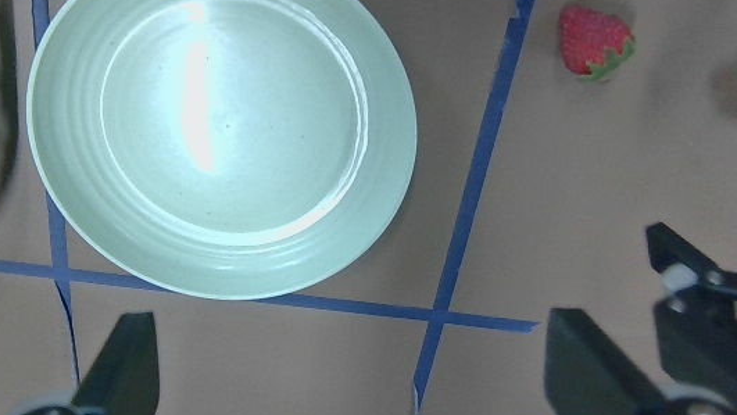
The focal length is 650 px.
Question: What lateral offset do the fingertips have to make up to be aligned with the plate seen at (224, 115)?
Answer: Roughly 6cm left.

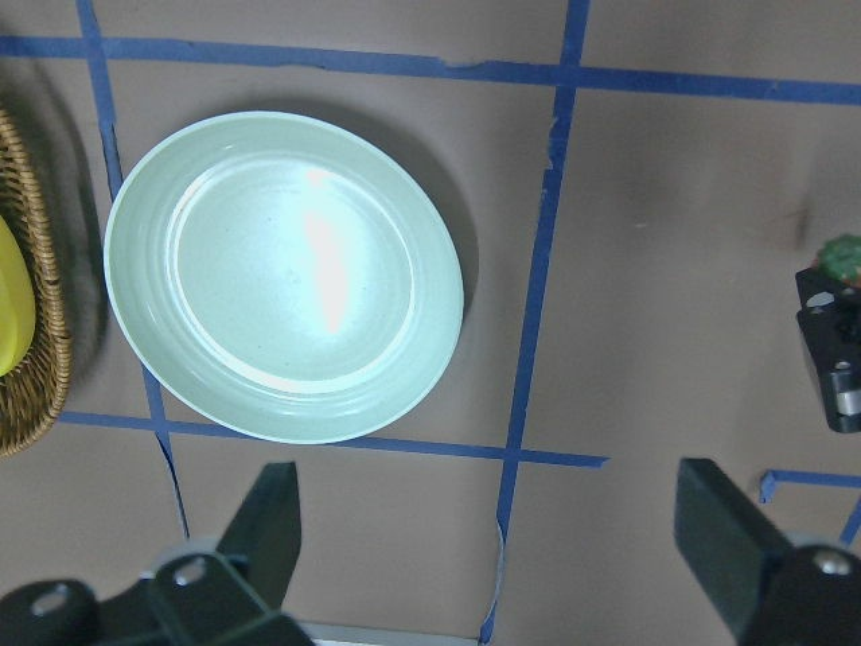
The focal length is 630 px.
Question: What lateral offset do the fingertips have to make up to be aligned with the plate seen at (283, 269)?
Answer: Roughly 11cm left.

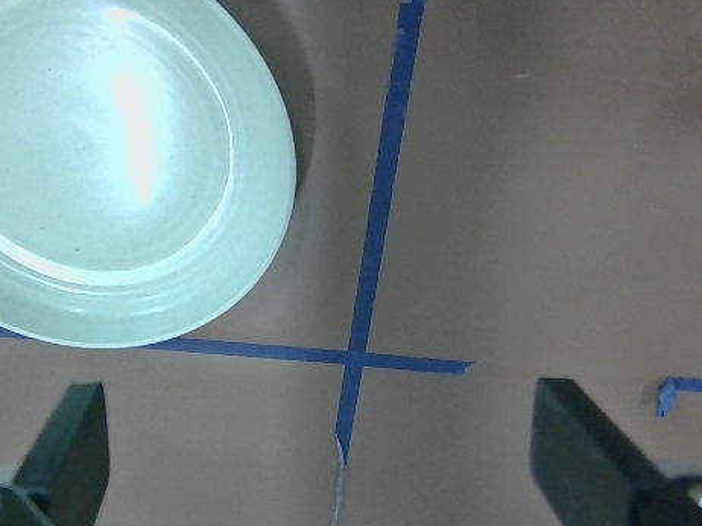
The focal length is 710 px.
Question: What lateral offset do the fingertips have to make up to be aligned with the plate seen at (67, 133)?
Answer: Roughly 10cm left.

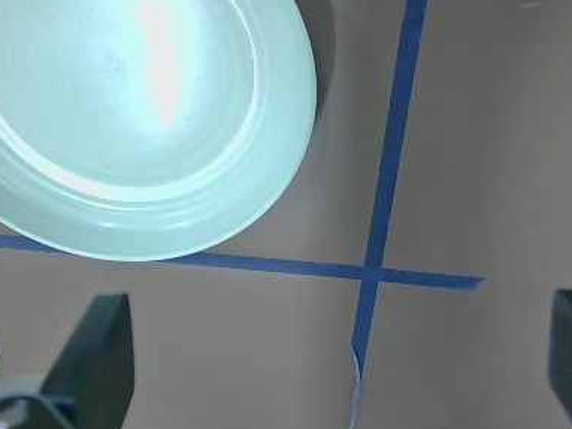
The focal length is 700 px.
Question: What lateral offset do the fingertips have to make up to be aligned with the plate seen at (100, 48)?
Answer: Roughly 10cm left.

